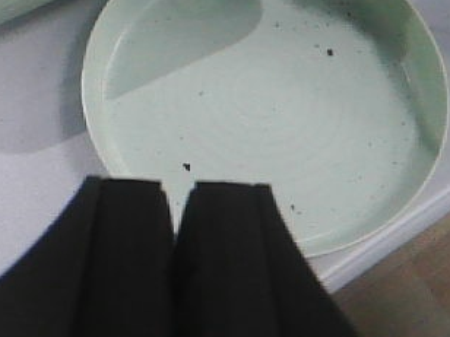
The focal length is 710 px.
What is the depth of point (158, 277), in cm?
9.0
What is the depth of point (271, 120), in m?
0.37
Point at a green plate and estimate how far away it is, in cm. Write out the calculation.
Location: (252, 57)
Edges: (92, 34), (443, 137)
Span in pixels = √((443 - 92)² + (137 - 34)²) = 366 px
True span ≈ 18.3 cm
Depth = focal length × true span / span in pixels = 710 × 18.3 / 366 = 35.5 cm
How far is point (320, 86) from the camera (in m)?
0.38
